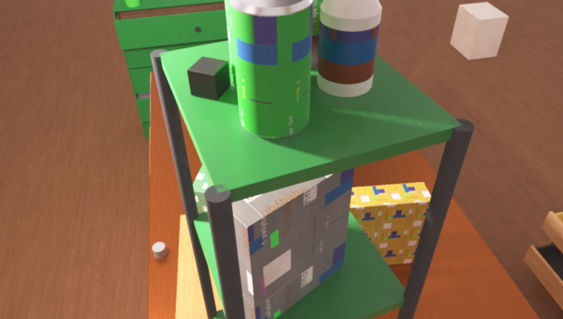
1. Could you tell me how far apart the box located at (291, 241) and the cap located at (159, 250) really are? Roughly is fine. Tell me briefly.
Best guess: 0.60 meters.
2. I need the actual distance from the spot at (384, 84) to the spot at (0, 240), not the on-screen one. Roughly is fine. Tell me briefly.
Roughly 2.26 meters in a straight line.
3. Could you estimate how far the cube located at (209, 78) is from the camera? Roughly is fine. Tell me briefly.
0.45 meters from the camera.
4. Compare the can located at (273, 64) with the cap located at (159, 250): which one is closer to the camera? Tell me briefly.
The can is in front.
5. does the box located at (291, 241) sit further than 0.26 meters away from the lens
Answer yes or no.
Yes.
